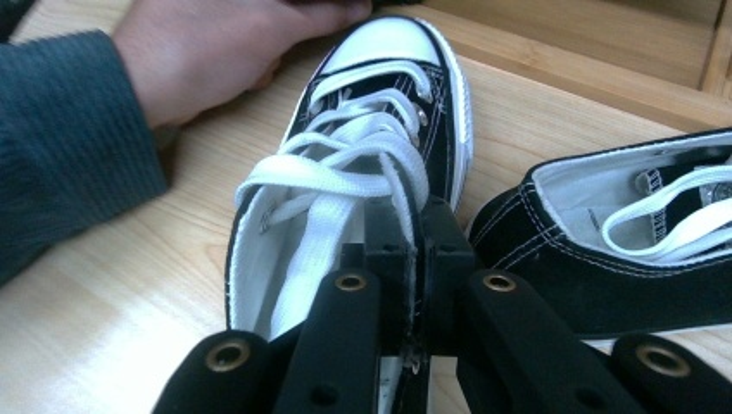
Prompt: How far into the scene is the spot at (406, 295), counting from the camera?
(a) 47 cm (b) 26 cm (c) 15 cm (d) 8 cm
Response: d

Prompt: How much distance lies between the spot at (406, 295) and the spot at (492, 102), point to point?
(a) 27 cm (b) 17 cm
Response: b

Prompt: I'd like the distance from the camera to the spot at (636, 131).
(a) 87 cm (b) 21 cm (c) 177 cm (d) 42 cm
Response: b

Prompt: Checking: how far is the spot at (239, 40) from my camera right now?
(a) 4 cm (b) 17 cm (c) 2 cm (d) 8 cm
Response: b

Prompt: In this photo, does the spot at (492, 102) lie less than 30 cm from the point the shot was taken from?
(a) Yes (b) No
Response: a

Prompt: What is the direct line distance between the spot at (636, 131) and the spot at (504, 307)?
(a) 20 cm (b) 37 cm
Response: a

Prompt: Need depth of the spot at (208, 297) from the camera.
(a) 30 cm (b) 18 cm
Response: b

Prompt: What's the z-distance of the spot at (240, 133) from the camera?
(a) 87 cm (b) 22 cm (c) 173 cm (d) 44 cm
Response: b

